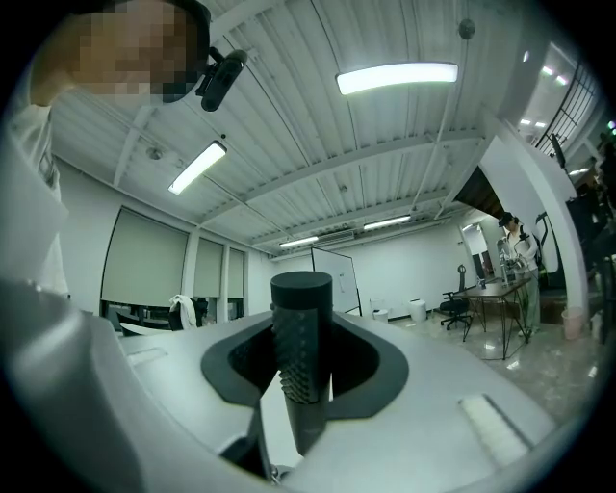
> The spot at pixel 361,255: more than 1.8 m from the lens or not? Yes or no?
yes
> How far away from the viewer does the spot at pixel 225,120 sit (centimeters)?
approximately 120.7 cm
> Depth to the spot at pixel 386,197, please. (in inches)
approximately 115.8 in
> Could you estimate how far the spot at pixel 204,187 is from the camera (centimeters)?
approximately 207.8 cm
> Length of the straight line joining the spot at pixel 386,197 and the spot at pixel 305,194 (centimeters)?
approximately 180.1 cm
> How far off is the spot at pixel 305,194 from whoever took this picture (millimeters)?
approximately 2672 mm
